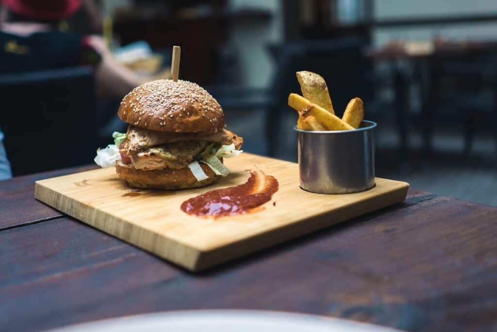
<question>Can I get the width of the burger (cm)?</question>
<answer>14.7</answer>
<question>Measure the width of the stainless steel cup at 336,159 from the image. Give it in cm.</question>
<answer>7.1</answer>
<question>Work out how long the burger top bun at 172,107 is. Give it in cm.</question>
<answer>10.5</answer>
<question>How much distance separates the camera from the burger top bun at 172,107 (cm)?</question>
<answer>83.1</answer>
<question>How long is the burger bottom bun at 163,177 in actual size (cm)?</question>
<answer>9.9</answer>
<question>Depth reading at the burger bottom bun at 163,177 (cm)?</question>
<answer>82.1</answer>
